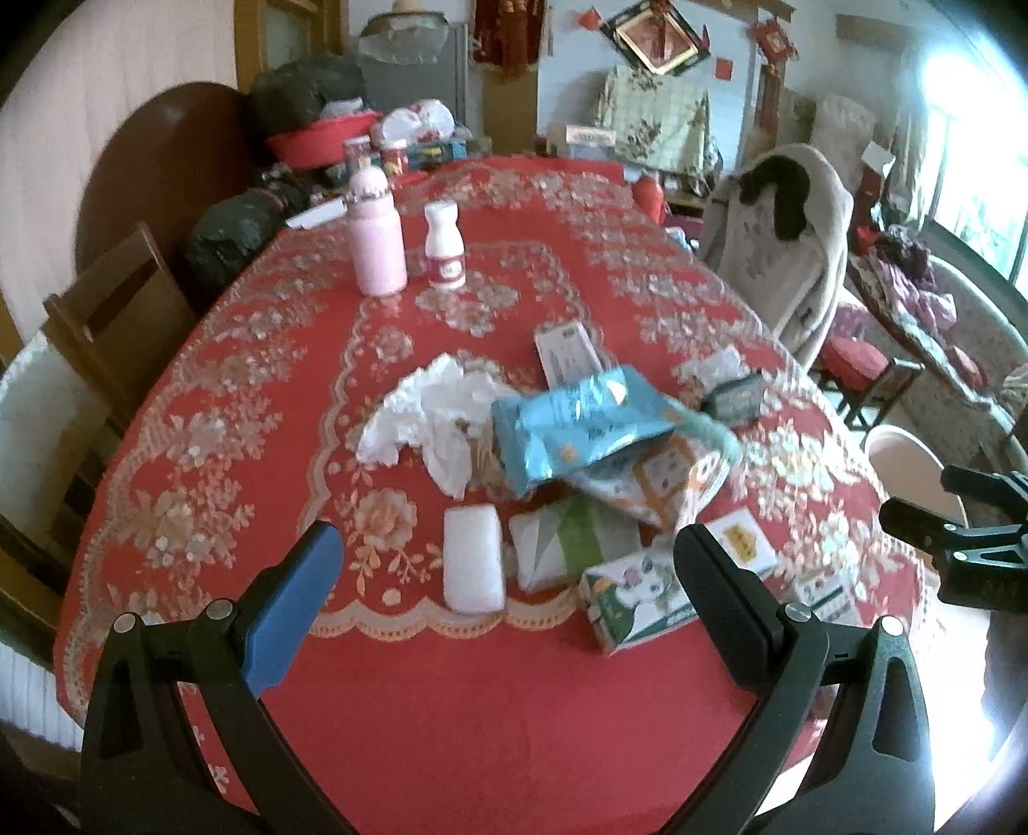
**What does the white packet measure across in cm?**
3.3 cm

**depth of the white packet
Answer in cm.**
20.5 cm

